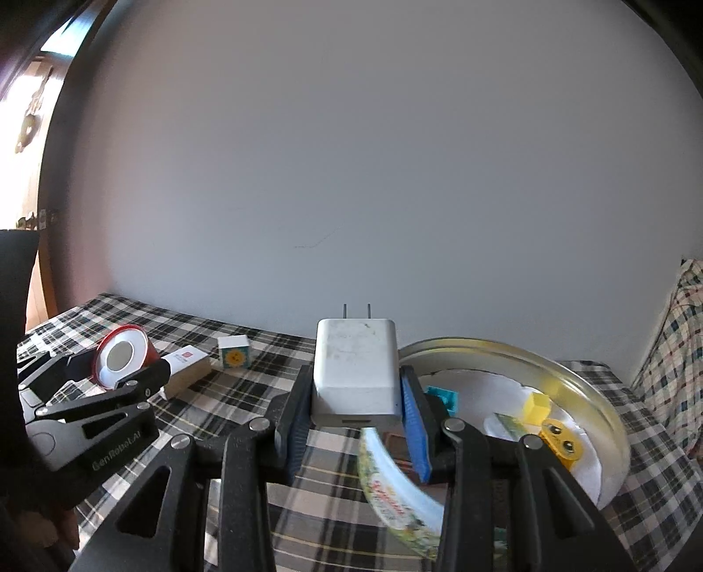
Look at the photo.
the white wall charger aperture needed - 3.4 centimetres
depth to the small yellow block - 22.7 centimetres
